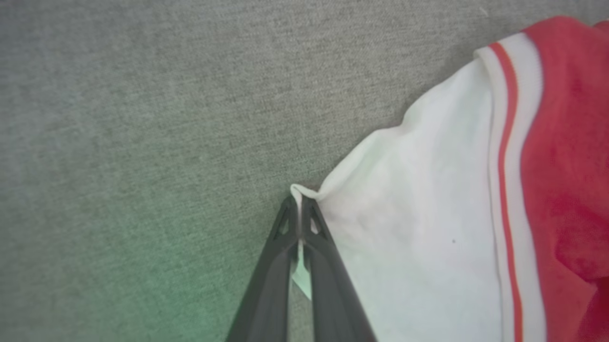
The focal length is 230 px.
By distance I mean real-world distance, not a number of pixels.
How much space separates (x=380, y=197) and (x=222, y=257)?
0.220 feet

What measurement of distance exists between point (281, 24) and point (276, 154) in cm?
4.8

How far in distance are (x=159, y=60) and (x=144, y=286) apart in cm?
8.3

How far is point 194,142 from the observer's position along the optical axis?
0.277 feet

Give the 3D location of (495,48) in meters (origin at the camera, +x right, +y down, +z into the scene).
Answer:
(0.079, -0.048, 0.093)

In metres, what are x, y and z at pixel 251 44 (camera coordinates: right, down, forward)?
(-0.019, -0.043, 0.085)

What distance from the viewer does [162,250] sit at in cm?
8.6

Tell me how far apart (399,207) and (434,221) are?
0.02m

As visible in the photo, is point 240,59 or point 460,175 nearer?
point 240,59

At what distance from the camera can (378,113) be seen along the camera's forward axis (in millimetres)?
93

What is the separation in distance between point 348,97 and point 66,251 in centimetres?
11.9

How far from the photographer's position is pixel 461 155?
0.10 metres

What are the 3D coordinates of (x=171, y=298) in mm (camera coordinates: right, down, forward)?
(-51, 52, 88)

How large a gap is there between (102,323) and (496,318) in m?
0.18

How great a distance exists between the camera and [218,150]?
0.281ft

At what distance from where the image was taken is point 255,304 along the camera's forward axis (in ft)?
0.18

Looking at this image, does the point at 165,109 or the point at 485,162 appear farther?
the point at 485,162

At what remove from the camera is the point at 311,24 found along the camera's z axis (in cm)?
8.7

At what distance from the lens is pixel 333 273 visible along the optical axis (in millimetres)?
62

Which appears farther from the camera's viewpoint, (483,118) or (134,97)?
(483,118)

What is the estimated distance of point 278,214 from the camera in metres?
0.08
